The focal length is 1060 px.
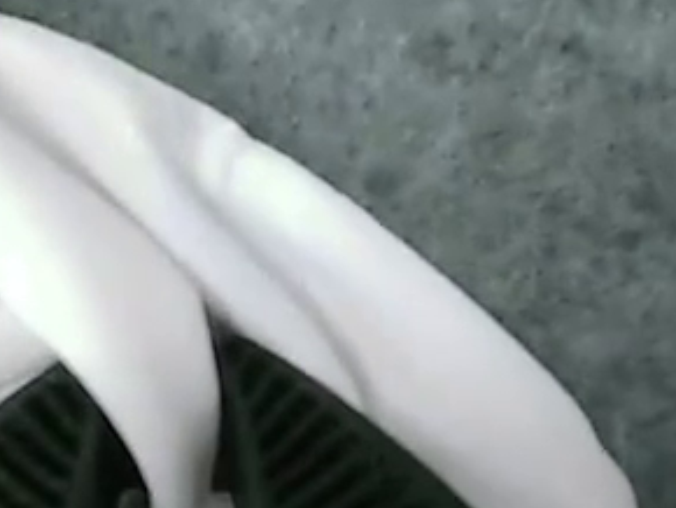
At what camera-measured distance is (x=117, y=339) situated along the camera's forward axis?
11.2 centimetres

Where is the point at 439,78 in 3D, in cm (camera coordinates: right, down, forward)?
(1.2, -2.0, 12.2)

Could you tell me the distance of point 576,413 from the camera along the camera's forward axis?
5.02 inches

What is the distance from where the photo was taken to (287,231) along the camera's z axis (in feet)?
0.389

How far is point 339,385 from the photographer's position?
122mm

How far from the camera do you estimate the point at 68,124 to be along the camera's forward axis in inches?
4.42

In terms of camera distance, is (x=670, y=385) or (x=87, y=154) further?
(x=670, y=385)

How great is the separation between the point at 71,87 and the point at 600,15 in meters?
0.059

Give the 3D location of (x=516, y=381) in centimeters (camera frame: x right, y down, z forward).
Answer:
(2.0, 1.4, 12.3)

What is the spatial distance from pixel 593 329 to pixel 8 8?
78 millimetres

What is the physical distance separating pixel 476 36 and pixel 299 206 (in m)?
0.028

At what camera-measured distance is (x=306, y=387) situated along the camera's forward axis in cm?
11.6

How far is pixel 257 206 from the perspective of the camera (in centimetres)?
11.8

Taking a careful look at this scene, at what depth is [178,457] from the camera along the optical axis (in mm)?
117

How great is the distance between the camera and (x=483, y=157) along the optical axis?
0.408 feet

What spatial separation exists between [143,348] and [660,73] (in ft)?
0.216

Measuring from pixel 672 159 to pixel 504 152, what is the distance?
1.9cm

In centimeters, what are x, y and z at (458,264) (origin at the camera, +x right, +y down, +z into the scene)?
(1.4, 0.1, 12.7)
